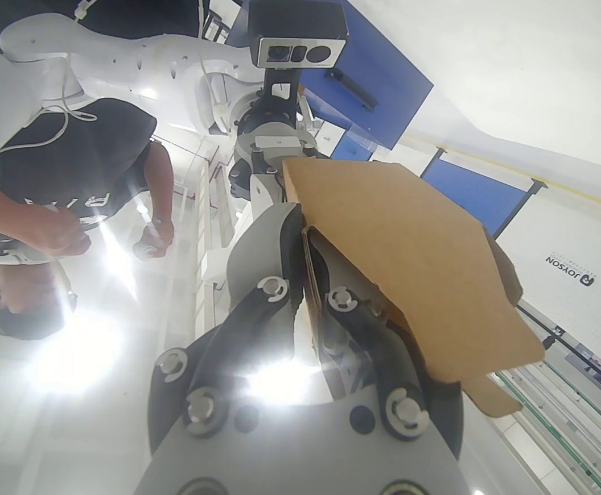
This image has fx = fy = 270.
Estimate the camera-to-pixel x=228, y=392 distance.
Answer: 6.4 cm
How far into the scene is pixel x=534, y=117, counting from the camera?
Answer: 43.0 cm
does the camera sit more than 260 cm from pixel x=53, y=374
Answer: Yes
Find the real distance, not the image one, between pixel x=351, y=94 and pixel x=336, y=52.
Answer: 43.2 cm
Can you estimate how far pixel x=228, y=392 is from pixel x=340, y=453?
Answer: 2.7 cm
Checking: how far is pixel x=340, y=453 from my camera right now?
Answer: 5.5 cm
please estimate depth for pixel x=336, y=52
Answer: 18.7 cm
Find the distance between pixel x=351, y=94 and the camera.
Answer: 56.6 cm
